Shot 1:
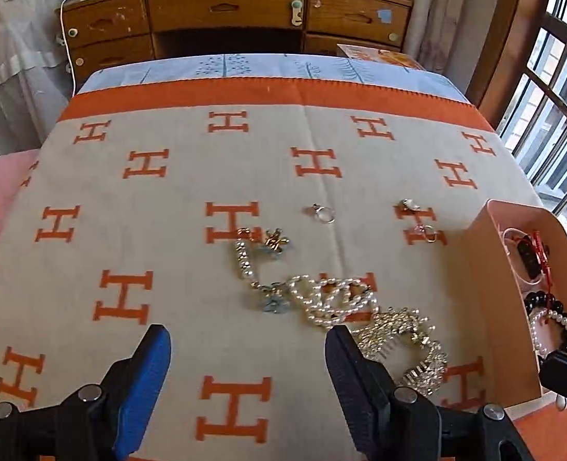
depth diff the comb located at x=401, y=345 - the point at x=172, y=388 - 3.2 cm.
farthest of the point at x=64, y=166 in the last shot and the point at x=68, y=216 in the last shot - The point at x=64, y=166 in the last shot.
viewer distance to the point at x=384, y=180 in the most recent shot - 31.5 cm.
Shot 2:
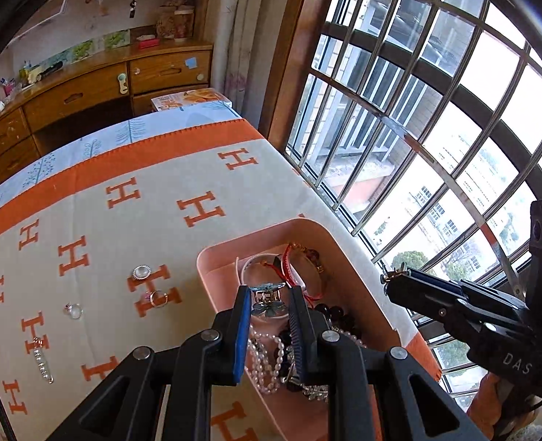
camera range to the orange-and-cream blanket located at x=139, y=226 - 22.9 cm.
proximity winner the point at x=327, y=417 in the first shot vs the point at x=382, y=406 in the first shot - The point at x=382, y=406 in the first shot.
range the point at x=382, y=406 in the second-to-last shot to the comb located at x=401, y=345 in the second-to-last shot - 15.9 cm.
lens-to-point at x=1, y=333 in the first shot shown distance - 18.0 cm.
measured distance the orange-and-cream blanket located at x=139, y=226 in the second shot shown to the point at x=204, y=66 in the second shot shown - 83.8 cm.
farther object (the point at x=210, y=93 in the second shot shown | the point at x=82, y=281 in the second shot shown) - The point at x=210, y=93 in the second shot shown.
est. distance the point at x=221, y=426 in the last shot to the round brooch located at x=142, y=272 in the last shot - 16.8 cm.
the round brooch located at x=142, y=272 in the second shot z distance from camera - 19.8 cm.
